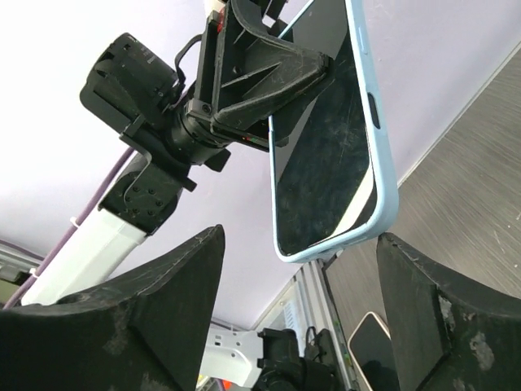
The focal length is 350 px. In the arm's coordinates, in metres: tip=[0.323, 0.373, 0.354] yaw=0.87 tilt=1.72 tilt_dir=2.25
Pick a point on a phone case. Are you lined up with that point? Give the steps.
Phone case: at (321, 252)
Where the gripper would land if lowered vertically: (320, 249)
Offset right in the image ≈ -0.003 m
Offset up in the image ≈ 0.002 m
Image right, in the arm's axes = (cos(yaw), sin(yaw)) = (cos(0.87), sin(0.87)) = (0.645, 0.764)
Image up, in the arm's axes = (-sin(yaw), cos(yaw)) = (-0.764, 0.645)
Move = offset right × image right + offset up × image up = -0.003 × (0.645, 0.764) + 0.002 × (-0.764, 0.645) = (-0.003, -0.001) m
Goal = tip + move = (0.323, 0.373) + (-0.003, -0.001) = (0.320, 0.372) m
Length of the move = √((-0.003)² + (-0.001)²) = 0.003 m
Lined up (within 0.02 m)? 0.003 < 0.02, so yes
